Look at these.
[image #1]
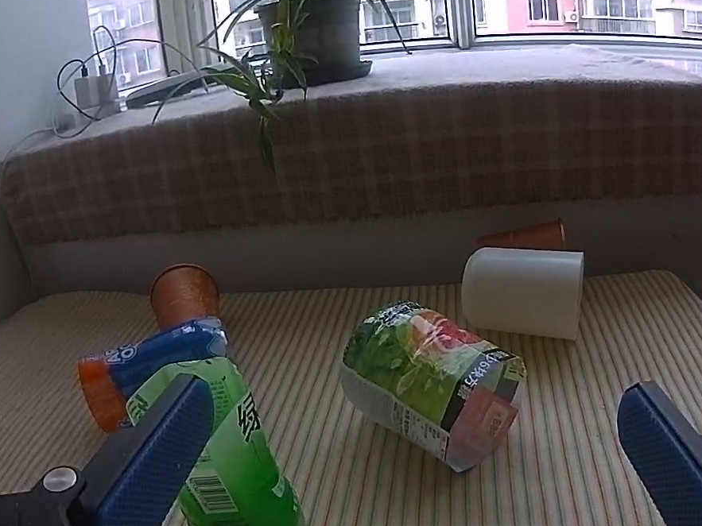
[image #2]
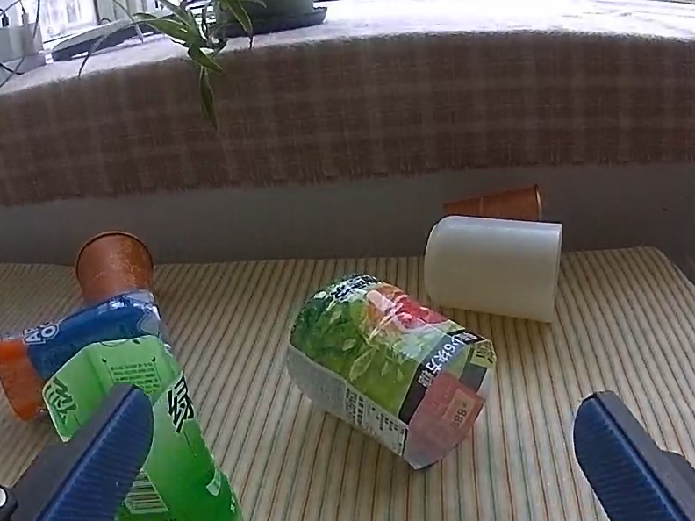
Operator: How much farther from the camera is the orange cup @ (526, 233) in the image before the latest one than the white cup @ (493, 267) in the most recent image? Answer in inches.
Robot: 3.2 in.
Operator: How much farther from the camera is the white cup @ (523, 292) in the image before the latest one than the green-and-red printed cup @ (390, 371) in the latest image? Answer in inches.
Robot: 4.6 in.
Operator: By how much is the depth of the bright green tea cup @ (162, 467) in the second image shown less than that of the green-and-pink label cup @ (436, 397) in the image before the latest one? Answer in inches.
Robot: 2.7 in.
